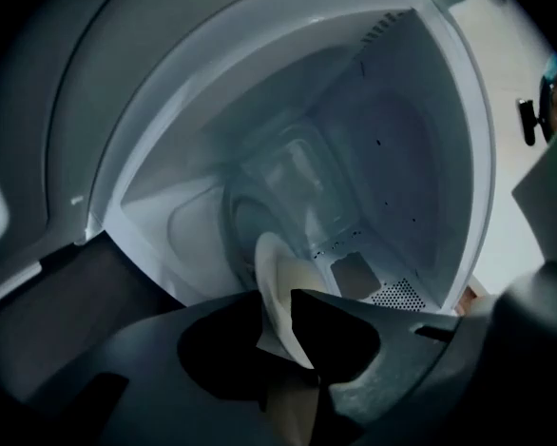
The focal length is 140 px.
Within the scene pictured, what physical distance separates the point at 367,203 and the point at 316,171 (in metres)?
0.130

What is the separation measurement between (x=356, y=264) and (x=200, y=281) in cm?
27.9

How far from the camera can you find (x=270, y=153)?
289 mm

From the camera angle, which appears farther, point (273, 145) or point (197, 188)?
point (273, 145)

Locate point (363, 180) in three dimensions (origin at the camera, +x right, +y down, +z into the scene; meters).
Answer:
(0.156, -0.078, 0.237)

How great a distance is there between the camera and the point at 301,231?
1.223 feet

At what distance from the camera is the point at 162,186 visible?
78 millimetres

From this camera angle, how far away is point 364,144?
0.170 meters

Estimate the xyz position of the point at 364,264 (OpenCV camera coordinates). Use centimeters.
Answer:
(16.8, 8.2, 25.3)

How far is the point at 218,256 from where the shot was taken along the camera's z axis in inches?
4.22

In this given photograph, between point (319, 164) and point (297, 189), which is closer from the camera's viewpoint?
point (319, 164)

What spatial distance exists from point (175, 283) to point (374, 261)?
304mm

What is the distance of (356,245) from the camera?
300 mm

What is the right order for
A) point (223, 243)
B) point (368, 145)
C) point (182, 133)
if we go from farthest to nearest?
point (368, 145), point (223, 243), point (182, 133)

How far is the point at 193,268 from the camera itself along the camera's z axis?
0.269 feet

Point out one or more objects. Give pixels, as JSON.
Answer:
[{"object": "white plate", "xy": [271, 263]}]

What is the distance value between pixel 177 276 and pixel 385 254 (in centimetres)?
31.4

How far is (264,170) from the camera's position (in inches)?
12.11
